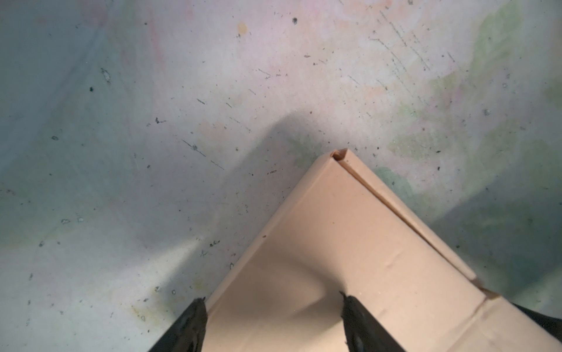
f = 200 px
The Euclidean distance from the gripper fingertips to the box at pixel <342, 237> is 4.3 centimeters.
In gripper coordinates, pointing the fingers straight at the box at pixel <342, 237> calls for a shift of 3.2 centimeters to the right and 2.6 centimeters up.
